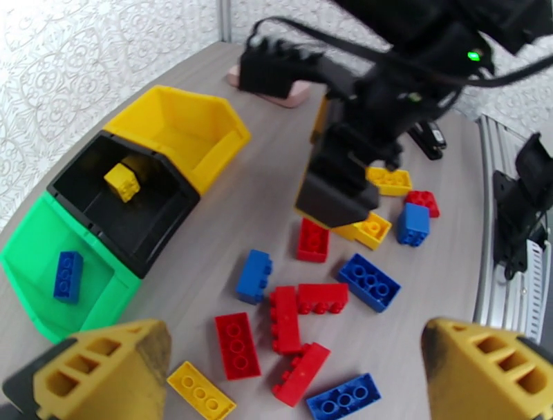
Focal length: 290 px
From the camera's view, to reach the yellow bin at pixel (194, 128), which way must the blue brick at pixel (367, 282) travel horizontally?
=> Left.
With the yellow bin at pixel (194, 128) as the fixed target, is the blue brick at pixel (367, 282) moved down or up in the image?
=> Up.
